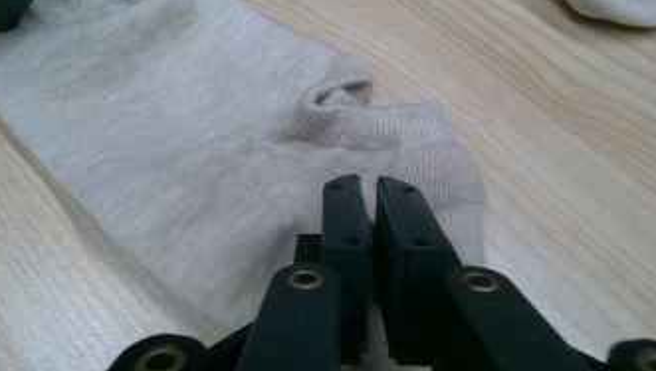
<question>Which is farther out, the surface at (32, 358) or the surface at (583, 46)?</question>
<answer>surface at (583, 46)</answer>
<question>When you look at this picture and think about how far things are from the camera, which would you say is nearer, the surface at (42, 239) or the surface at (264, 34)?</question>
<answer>surface at (42, 239)</answer>
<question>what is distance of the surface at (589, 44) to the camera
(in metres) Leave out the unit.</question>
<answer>0.152</answer>
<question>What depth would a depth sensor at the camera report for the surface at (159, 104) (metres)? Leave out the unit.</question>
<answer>0.131</answer>
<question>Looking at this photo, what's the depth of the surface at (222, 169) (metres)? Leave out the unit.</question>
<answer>0.119</answer>
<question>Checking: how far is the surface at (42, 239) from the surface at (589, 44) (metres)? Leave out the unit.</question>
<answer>0.183</answer>
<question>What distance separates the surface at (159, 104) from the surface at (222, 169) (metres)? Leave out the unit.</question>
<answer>0.032</answer>
